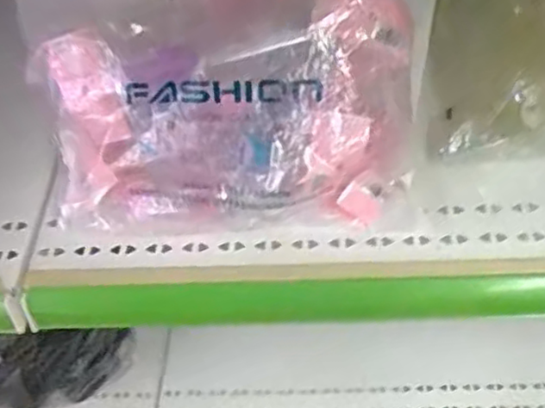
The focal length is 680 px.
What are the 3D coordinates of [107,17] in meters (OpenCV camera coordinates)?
(-0.107, -0.122, 0.472)

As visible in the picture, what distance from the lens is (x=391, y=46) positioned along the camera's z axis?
422 millimetres

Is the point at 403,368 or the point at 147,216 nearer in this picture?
the point at 147,216

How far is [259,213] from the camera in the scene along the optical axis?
1.478 ft

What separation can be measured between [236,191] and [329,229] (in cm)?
6.9

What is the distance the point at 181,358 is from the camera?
30.58 inches

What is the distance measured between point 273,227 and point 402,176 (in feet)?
0.312

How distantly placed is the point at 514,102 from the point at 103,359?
0.498 meters

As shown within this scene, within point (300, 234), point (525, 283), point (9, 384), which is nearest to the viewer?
point (525, 283)

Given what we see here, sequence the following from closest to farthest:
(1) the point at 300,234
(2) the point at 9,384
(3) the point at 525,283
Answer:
(3) the point at 525,283, (1) the point at 300,234, (2) the point at 9,384

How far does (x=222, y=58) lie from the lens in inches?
16.94

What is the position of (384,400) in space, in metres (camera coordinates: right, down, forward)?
(0.120, 0.212, 0.716)

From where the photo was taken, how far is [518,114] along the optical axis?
460mm

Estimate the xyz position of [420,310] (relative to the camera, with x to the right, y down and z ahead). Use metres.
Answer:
(0.098, 0.071, 0.444)

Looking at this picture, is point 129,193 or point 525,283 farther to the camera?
point 129,193

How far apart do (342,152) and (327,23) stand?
7.8cm

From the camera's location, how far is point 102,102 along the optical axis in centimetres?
44.1

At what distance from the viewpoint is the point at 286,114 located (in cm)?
42.6

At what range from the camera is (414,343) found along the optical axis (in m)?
0.719

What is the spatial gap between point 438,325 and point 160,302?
0.367m

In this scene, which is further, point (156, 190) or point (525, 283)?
point (156, 190)

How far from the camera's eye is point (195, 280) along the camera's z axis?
1.480 ft

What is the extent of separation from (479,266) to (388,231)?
0.067 m
